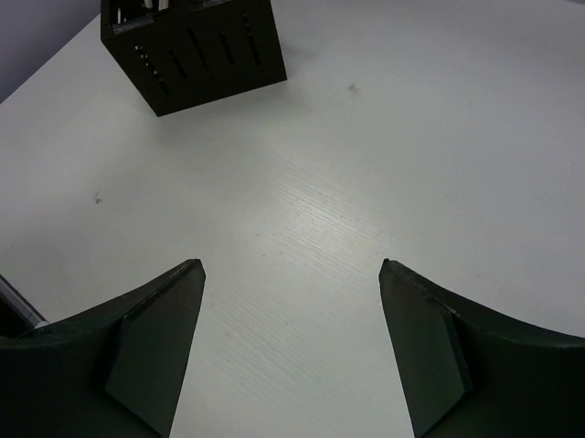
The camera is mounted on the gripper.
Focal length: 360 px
**Lateral offset direction of the black bin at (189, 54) relative to the TCP: left or right?**
Left.

**Moving forward 0.5 m along where it's aimed, does the hand stay short of the black bin? Return a boolean.**
False

